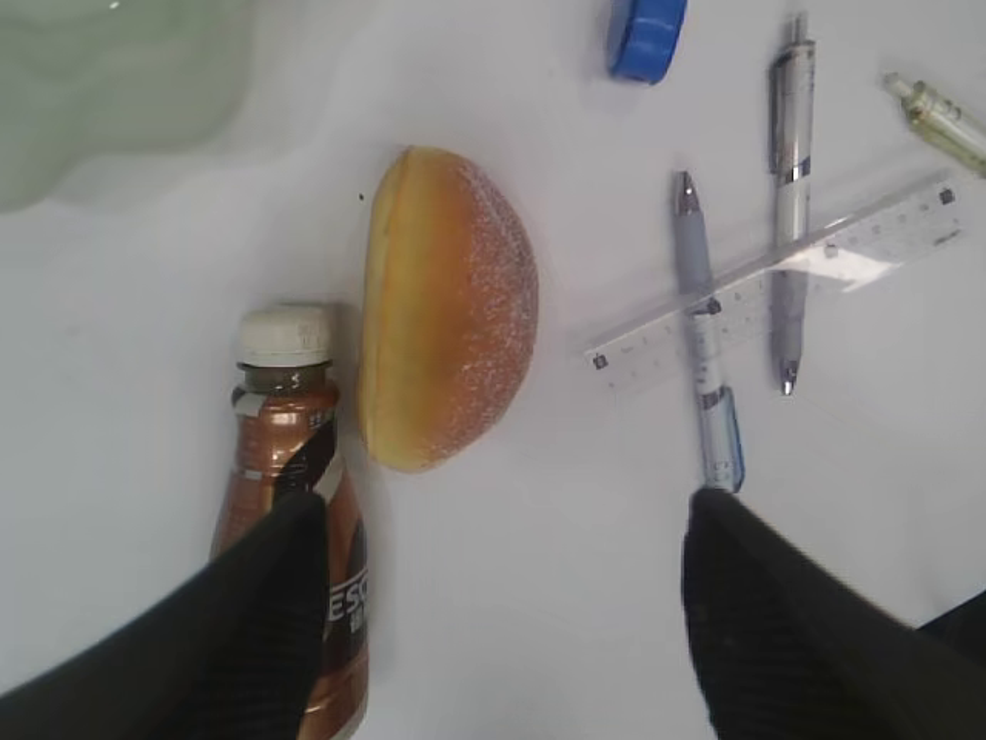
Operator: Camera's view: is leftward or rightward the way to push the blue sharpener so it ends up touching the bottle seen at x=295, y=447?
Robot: Leftward
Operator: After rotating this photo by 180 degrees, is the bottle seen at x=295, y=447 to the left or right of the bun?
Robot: Right
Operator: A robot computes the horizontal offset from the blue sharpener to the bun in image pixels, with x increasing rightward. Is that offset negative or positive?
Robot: Negative
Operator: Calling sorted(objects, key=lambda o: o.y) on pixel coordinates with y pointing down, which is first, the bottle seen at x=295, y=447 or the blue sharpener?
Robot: The blue sharpener
